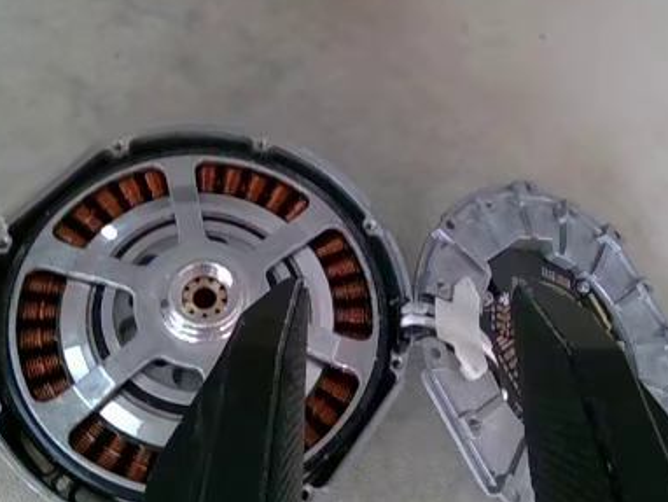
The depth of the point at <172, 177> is 15.4cm.
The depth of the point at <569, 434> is 7.7cm.
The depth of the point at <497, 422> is 15.9cm.
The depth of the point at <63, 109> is 19.6cm.
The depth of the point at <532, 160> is 22.1cm.
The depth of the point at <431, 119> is 22.2cm.
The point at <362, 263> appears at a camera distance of 16.5cm.
